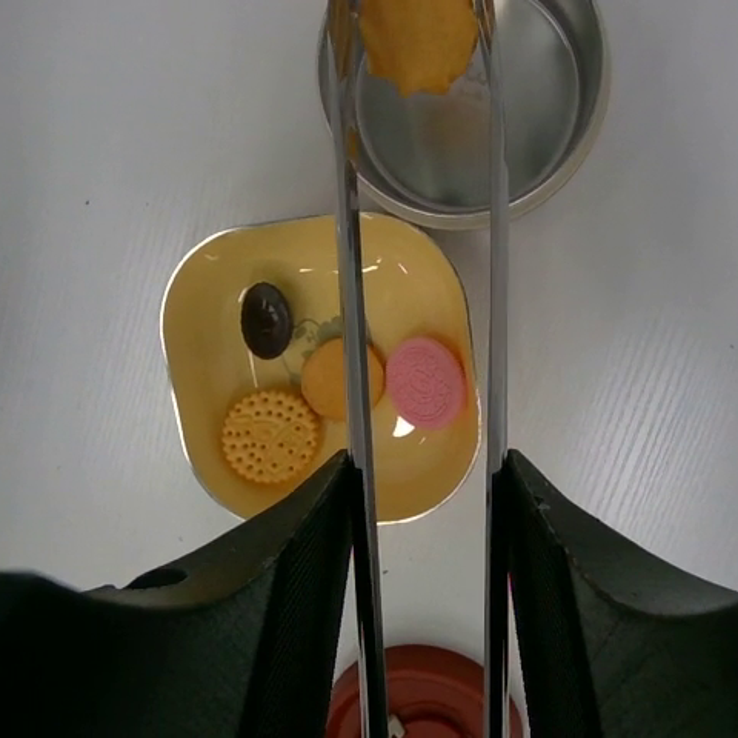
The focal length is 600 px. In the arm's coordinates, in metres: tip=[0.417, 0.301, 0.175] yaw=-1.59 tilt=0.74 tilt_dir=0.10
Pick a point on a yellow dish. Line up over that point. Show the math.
Yellow dish: pixel (415, 299)
Where the gripper would land: (458, 380)
Gap right in the image ~ -0.022 m
Gap up in the image ~ 0.037 m
Image right, in the arm's axes = (cos(yaw), sin(yaw)) = (cos(-1.59), sin(-1.59)) = (-0.019, -1.000)
Image up, in the arm's axes = (-sin(yaw), cos(yaw)) = (1.000, -0.019)
Move = gap right * image right + gap up * image up = -0.022 * (-0.019, -1.000) + 0.037 * (1.000, -0.019) = (0.037, 0.021) m
Goal = tip + move = (0.417, 0.301) + (0.037, 0.021) = (0.454, 0.322) m
Distance to move = sqrt(0.037**2 + 0.021**2) = 0.043 m
Lined up before moving (within 0.02 m)? 0.043 >= 0.02, so no
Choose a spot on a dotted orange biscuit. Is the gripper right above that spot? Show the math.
Dotted orange biscuit: pixel (272, 434)
Where the gripper would land: (458, 380)
Gap right in the image ~ -0.092 m
Gap up in the image ~ -0.031 m
Image right, in the arm's axes = (cos(yaw), sin(yaw)) = (cos(-1.59), sin(-1.59)) = (-0.019, -1.000)
Image up, in the arm's axes = (-sin(yaw), cos(yaw)) = (1.000, -0.019)
Move = gap right * image right + gap up * image up = -0.092 * (-0.019, -1.000) + (-0.031) * (1.000, -0.019) = (-0.029, 0.093) m
Goal = tip + move = (0.417, 0.301) + (-0.029, 0.093) = (0.388, 0.394) m
Distance to move = sqrt((-0.029)**2 + 0.093**2) = 0.097 m
Lined up (within 0.02 m)? 0.097 >= 0.02, so no
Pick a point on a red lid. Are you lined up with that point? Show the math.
Red lid: pixel (435, 688)
Where the gripper would land: (458, 380)
Gap right in the image ~ -0.011 m
Gap up in the image ~ -0.171 m
Image right, in the arm's axes = (cos(yaw), sin(yaw)) = (cos(-1.59), sin(-1.59)) = (-0.019, -1.000)
Image up, in the arm's axes = (-sin(yaw), cos(yaw)) = (1.000, -0.019)
Move = gap right * image right + gap up * image up = -0.011 * (-0.019, -1.000) + (-0.171) * (1.000, -0.019) = (-0.171, 0.014) m
Goal = tip + move = (0.417, 0.301) + (-0.171, 0.014) = (0.246, 0.315) m
Distance to move = sqrt((-0.171)**2 + 0.014**2) = 0.172 m
Lined up (within 0.02 m)? 0.172 >= 0.02, so no
